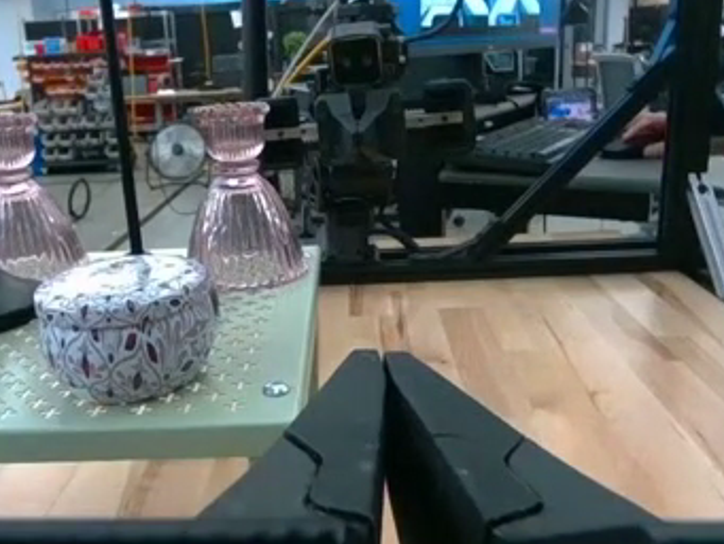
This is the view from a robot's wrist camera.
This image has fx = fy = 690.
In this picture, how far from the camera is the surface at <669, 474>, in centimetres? 39.9
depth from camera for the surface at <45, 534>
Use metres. 0.034
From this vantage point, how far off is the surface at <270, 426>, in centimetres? 22.5
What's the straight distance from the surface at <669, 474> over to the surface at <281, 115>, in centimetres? 40.1
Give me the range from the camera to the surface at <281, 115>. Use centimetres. 59.6
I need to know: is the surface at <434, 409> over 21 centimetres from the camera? no
